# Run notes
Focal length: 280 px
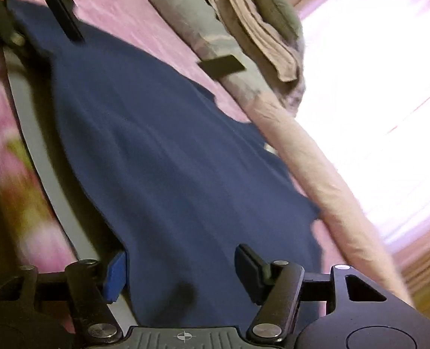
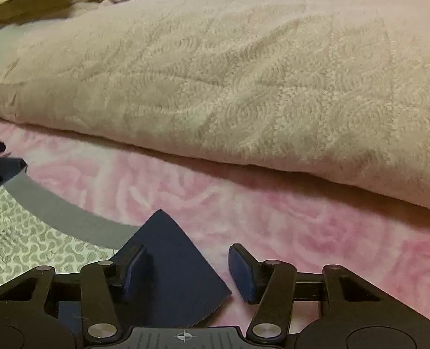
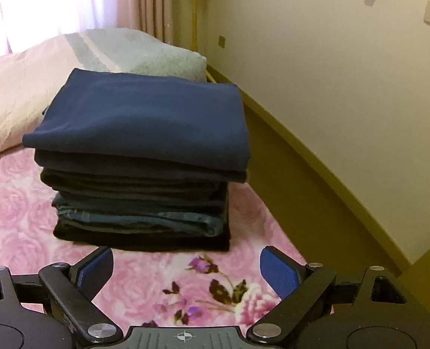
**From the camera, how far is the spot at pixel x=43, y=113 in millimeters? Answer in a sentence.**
It's 656 mm away.

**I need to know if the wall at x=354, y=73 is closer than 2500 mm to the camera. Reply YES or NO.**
YES.

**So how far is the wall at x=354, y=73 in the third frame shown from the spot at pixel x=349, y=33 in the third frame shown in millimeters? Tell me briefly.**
About 180 mm.

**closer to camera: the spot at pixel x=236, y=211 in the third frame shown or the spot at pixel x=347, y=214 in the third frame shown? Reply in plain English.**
Looks like the spot at pixel x=236, y=211 in the third frame shown.

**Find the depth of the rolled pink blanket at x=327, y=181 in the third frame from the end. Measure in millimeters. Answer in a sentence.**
It's about 745 mm away.

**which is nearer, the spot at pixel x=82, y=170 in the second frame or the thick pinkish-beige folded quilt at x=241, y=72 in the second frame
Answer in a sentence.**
The thick pinkish-beige folded quilt at x=241, y=72 in the second frame is the nearer one.

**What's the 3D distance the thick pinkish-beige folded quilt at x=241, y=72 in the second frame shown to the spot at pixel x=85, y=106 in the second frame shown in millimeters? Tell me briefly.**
Close to 148 mm.

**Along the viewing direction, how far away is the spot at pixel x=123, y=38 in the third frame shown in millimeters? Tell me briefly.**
1005 mm, roughly.

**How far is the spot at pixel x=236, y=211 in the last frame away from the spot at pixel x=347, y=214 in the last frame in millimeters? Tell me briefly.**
approx 1019 mm

